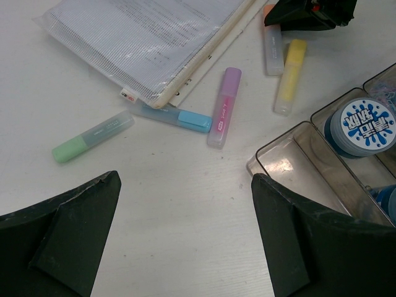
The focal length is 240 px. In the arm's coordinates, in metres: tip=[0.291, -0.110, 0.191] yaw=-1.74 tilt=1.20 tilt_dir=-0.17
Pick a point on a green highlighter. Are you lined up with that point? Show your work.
Green highlighter: pixel (94, 137)
Spot straight below the gripper: (190, 205)
Offset right in the picture ~ -0.134 m
Offset up in the picture ~ 0.090 m
Picture right, in the arm's axes = (cos(yaw), sin(yaw)) = (cos(-1.74), sin(-1.74)) = (-0.168, -0.986)
Picture up, in the arm's axes = (-sin(yaw), cos(yaw)) = (0.986, -0.168)
Move = offset right * picture right + offset up * picture up = -0.134 * (-0.168, -0.986) + 0.090 * (0.986, -0.168) = (0.111, 0.117) m
Goal = tip + move = (0.291, -0.110) + (0.111, 0.117) = (0.402, 0.007) m
Length of the move = sqrt(0.111**2 + 0.117**2) = 0.161 m
Lined up (within 0.02 m)? 0.161 >= 0.02, so no
